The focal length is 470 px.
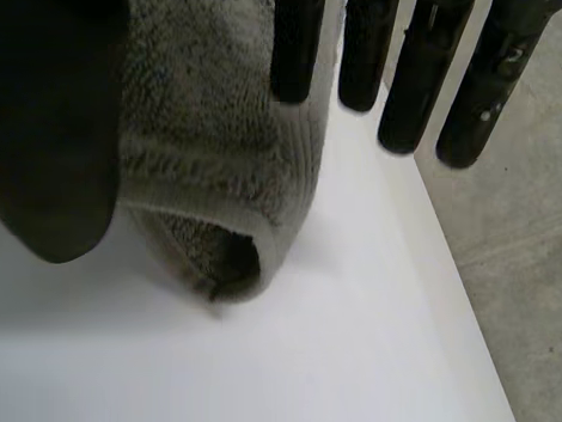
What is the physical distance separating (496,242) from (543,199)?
0.209 ft

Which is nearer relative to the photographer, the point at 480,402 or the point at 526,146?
the point at 480,402

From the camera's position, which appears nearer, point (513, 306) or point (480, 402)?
point (480, 402)

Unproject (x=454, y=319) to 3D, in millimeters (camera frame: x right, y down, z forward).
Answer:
(155, 97, 414)

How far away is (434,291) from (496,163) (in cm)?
19.7

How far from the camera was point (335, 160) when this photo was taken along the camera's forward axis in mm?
343

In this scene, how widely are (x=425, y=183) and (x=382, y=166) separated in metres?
0.145

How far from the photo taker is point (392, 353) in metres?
0.273

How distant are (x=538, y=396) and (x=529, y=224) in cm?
16.9

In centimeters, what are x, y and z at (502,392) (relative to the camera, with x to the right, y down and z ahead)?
(21.5, 17.7, 44.8)

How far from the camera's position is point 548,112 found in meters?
0.490

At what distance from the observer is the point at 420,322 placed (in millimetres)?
336

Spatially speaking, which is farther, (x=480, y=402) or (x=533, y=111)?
(x=533, y=111)

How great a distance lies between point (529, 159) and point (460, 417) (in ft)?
0.972

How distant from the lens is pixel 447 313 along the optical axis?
40.5 centimetres

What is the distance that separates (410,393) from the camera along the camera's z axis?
269 millimetres

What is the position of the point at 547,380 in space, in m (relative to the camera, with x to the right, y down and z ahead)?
(0.254, 0.162, 0.439)

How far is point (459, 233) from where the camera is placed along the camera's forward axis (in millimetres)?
517

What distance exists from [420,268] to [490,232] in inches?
6.07

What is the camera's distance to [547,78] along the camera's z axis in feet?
1.637

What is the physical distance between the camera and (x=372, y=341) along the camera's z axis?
0.258 m
